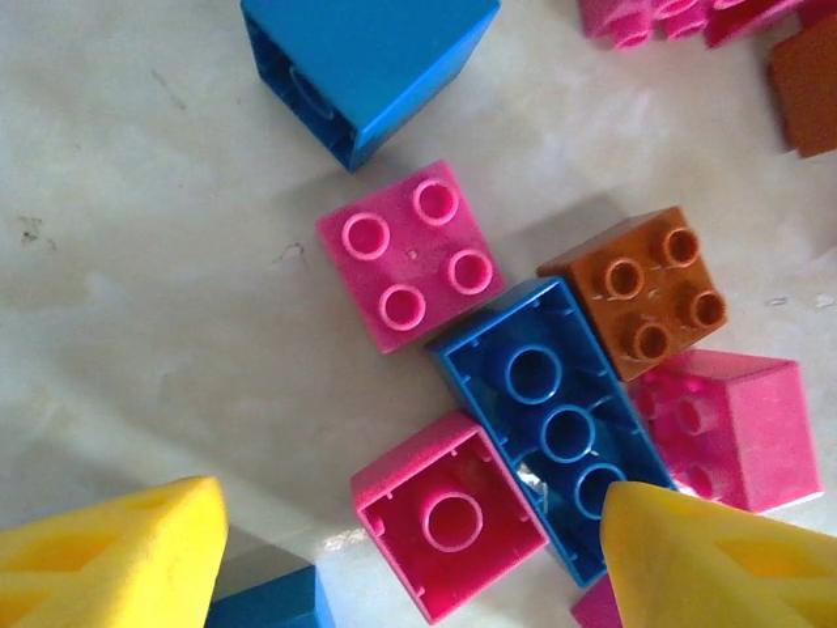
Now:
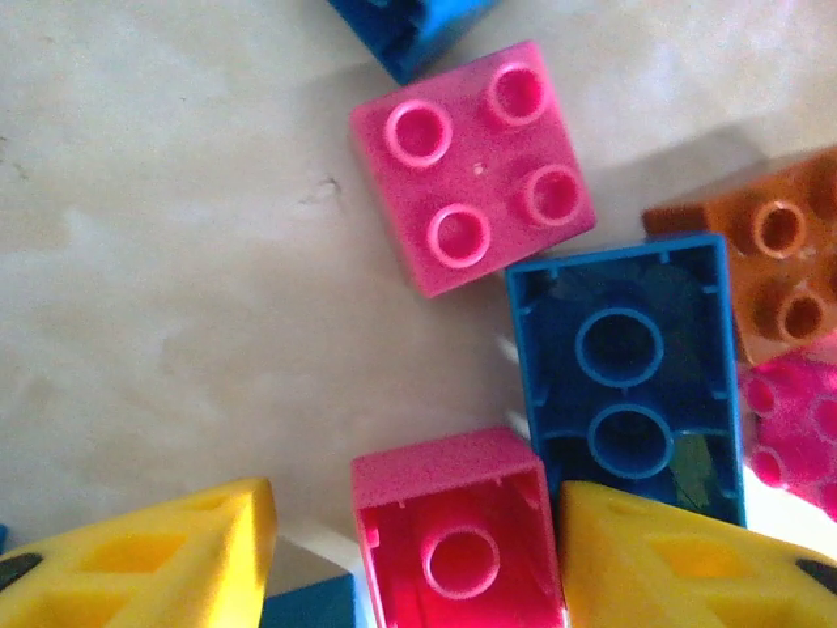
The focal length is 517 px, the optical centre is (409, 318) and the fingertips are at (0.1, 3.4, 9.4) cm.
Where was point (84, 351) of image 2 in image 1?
[97, 384]
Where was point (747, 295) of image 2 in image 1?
[611, 328]
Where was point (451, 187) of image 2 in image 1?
[393, 271]
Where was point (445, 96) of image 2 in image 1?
[383, 206]
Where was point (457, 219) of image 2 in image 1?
[399, 295]
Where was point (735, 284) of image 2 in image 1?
[601, 321]
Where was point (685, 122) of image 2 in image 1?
[571, 192]
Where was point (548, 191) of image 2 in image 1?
[465, 268]
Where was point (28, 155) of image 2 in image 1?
[57, 231]
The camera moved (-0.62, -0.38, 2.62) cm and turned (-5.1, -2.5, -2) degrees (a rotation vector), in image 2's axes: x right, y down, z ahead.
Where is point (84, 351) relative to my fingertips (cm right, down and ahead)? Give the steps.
Same point in image 1: (97, 384)
Lens distortion: small
Without the rotation = (97, 384) rotated by (5.1, 2.5, 2) degrees = (128, 326)
Shift in x = 128 - 84 = 44 px
Pixels from centre = 128 - 409 = -281 px
Depth = (focal length * move right - pixels from centre * move ahead) / shift = (517 * (-0.62) - (-281) * 2.62) / 44 = (-320.54 - (-736.22)) / 44 = 415.68 / 44 = 9.4 cm
Right of the camera = (x - centre x) * depth / focal length = (84 - 409) * 9.4 / 517 = -5.9 cm
Down from the camera = (y - centre y) * depth / focal length = (351 - 318) * 9.4 / 517 = 0.6 cm
Offset = (right, down, depth) - fingertips = (-5.9, 0.6, 9.4) - (0.1, 3.4, 9.4) = (-6.0, -2.8, 0.0) cm
Between the fingers? no
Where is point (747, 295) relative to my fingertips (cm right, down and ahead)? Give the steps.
Same point in image 1: (611, 328)
Lens distortion: small
Without the rotation = (611, 328) rotated by (5.1, 2.5, 2) degrees = (638, 289)
Shift in x = 638 - 747 = -109 px
Pixels from centre = 638 - 409 = 229 px
Depth = (focal length * move right - pixels from centre * move ahead) / shift = (517 * (-0.62) - 229 * 2.62) / (-109) = (-320.54 - 599.98) / (-109) = -920.52 / (-109) = 8.4 cm
Right of the camera = (x - centre x) * depth / focal length = (747 - 409) * 8.4 / 517 = 5.5 cm
Down from the camera = (y - centre y) * depth / focal length = (295 - 318) * 8.4 / 517 = -0.4 cm
Offset = (right, down, depth) - fingertips = (5.5, -0.4, 8.4) - (0.1, 3.4, 9.4) = (5.4, -3.8, -1.0) cm
Between the fingers? no
